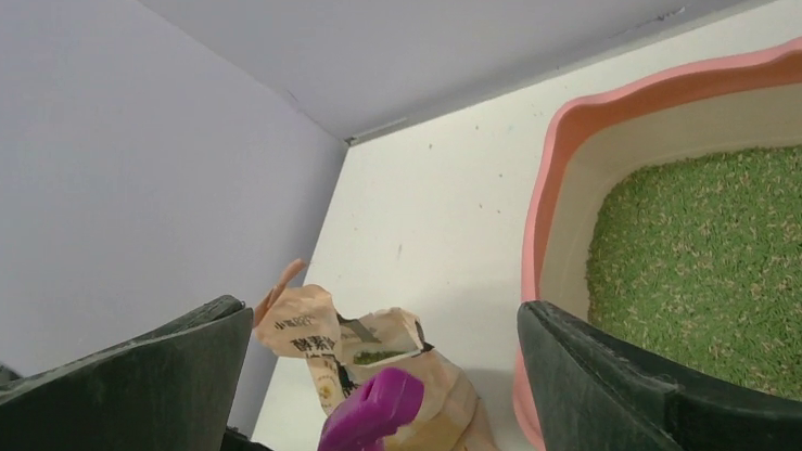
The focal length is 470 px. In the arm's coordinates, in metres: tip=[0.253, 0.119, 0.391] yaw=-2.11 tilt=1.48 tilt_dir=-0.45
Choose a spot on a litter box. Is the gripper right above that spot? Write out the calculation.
Litter box: at (768, 98)
Going straight down, the gripper lands at: (712, 447)
Gap right in the picture ≈ 0.144 m
Gap up in the picture ≈ 0.260 m
Picture right, in the arm's axes = (cos(yaw), sin(yaw)) = (cos(-2.11), sin(-2.11)) = (-0.513, -0.858)
Picture up, in the arm's axes = (-sin(yaw), cos(yaw)) = (0.858, -0.513)
Move = gap right * picture right + gap up * picture up = 0.144 * (-0.513, -0.858) + 0.260 * (0.858, -0.513) = (0.149, -0.257) m
New position = tip + move = (0.253, 0.119) + (0.149, -0.257) = (0.402, -0.138) m
Distance to move = sqrt(0.149^2 + (-0.257)^2) = 0.297 m
Lined up (within 0.02 m)? 0.297 >= 0.02, so no
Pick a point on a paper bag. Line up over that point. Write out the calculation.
Paper bag: at (443, 446)
Going straight down, the gripper lands at: (712, 447)
Gap right in the picture ≈ -0.240 m
Gap up in the picture ≈ 0.022 m
Picture right, in the arm's axes = (cos(yaw), sin(yaw)) = (cos(-2.11), sin(-2.11)) = (-0.513, -0.858)
Picture up, in the arm's axes = (-sin(yaw), cos(yaw)) = (0.858, -0.513)
Move = gap right * picture right + gap up * picture up = -0.240 * (-0.513, -0.858) + 0.022 * (0.858, -0.513) = (0.142, 0.195) m
New position = tip + move = (0.253, 0.119) + (0.142, 0.195) = (0.395, 0.314) m
Distance to move = sqrt(0.142^2 + 0.195^2) = 0.241 m
Lined up before moving (within 0.02 m)? 0.241 >= 0.02, so no
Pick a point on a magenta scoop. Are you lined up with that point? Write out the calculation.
Magenta scoop: at (379, 408)
Going straight down, the gripper lands at: (712, 447)
Gap right in the picture ≈ -0.060 m
Gap up in the picture ≈ -0.014 m (as if seen from straight overhead; perspective puts the point's pixel above the landing spot)
Picture right, in the arm's axes = (cos(yaw), sin(yaw)) = (cos(-2.11), sin(-2.11)) = (-0.513, -0.858)
Picture up, in the arm's axes = (-sin(yaw), cos(yaw)) = (0.858, -0.513)
Move = gap right * picture right + gap up * picture up = -0.060 * (-0.513, -0.858) + (-0.014) * (0.858, -0.513) = (0.019, 0.059) m
New position = tip + move = (0.253, 0.119) + (0.019, 0.059) = (0.272, 0.178) m
Distance to move = sqrt(0.019^2 + 0.059^2) = 0.062 m
Lined up (within 0.02 m)? 0.062 >= 0.02, so no
